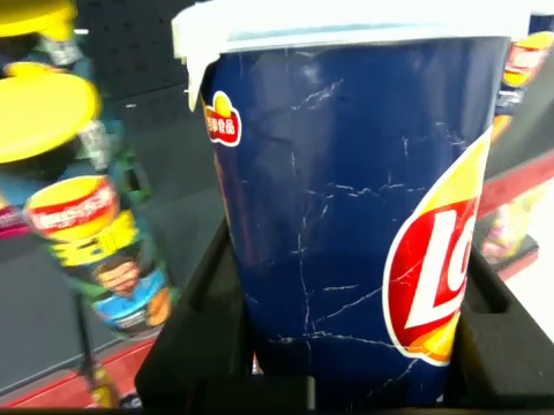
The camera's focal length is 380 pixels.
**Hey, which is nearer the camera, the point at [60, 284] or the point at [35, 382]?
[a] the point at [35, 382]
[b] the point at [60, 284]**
[a]

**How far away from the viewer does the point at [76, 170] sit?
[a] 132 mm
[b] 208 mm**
[b]

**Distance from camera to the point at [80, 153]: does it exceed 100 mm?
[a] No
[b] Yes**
[b]

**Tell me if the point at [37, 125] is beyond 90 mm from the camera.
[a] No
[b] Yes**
[b]

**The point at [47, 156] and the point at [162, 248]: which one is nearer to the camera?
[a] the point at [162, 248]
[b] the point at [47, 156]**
[b]

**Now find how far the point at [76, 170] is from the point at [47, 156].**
16 mm.

